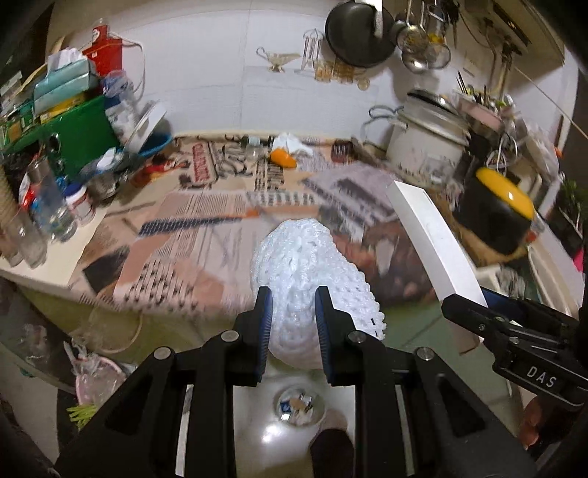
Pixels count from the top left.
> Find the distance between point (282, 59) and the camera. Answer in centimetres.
50.2 centimetres
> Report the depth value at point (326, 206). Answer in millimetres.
469 millimetres
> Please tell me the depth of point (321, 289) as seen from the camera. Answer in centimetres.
11.4 centimetres
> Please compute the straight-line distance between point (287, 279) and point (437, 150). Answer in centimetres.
59.7 centimetres
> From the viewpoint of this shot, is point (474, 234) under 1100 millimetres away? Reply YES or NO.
YES
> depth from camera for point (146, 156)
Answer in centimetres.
47.9 centimetres
